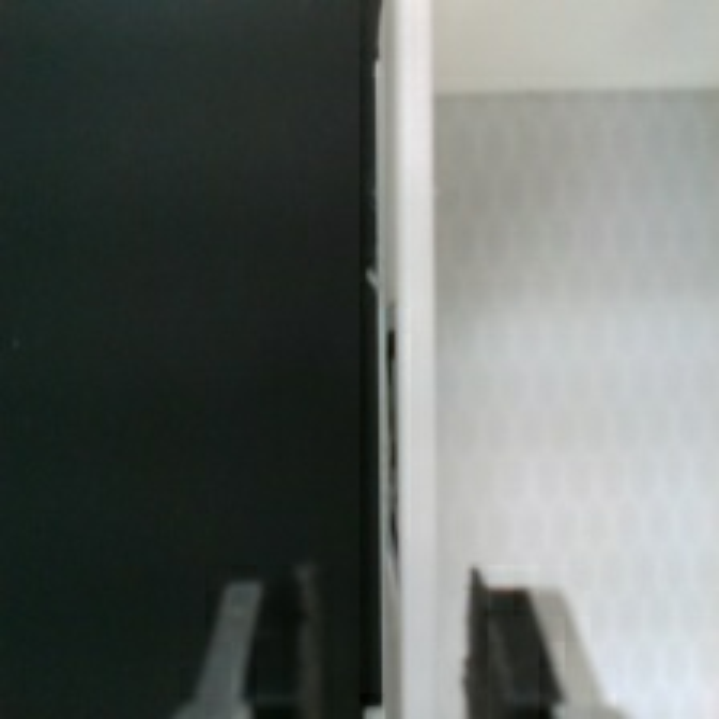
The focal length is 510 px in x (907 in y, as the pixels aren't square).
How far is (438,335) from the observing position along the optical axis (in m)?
0.107

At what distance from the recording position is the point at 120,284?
106 millimetres

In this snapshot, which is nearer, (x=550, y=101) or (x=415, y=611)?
(x=415, y=611)

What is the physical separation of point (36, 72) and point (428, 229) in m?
0.090

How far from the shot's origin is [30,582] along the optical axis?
0.350ft

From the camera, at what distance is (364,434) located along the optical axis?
0.108 m

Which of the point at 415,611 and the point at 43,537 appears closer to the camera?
the point at 415,611

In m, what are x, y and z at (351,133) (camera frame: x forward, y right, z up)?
(0.107, -0.003, 0.026)

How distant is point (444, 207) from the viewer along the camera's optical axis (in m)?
0.107

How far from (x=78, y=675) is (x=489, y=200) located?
10.3cm

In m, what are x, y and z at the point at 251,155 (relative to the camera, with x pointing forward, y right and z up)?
(0.107, -0.024, 0.023)

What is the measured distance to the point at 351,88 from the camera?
10.7 cm

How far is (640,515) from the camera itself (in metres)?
0.108

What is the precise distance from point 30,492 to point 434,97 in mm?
97

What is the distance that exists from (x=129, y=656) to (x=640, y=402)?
0.112 m

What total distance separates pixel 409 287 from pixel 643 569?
0.076m

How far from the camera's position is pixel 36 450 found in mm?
106

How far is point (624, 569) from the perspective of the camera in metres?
0.108

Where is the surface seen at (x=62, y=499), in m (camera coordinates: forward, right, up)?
(0.107, -0.063, -0.017)

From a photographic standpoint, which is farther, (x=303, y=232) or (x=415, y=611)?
(x=303, y=232)

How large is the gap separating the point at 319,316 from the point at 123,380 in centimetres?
4.2
